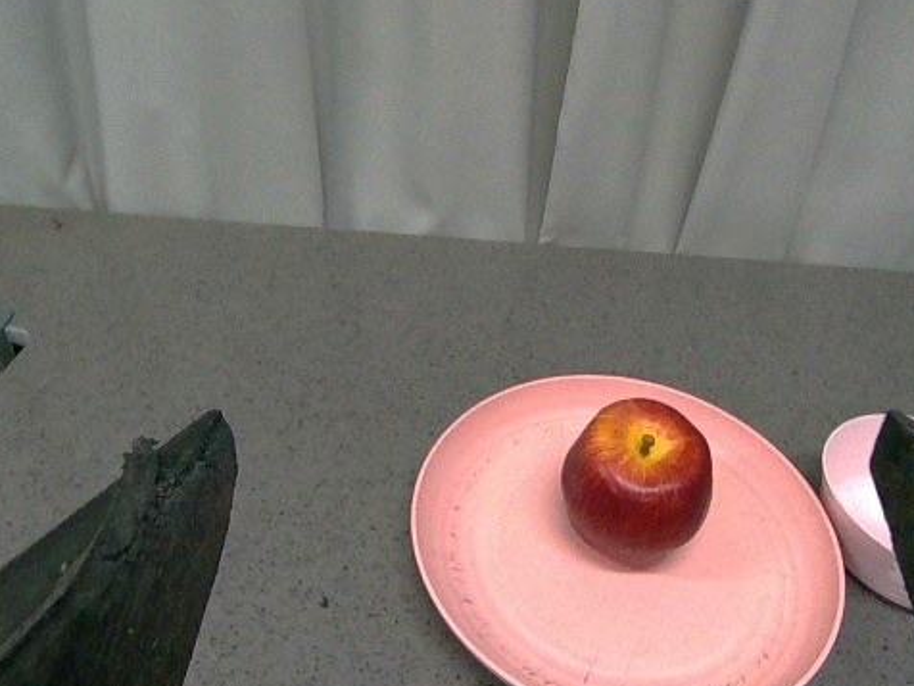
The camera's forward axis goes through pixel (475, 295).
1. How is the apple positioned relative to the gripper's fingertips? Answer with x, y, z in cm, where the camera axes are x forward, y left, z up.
(28.0, -7.0, -6.9)
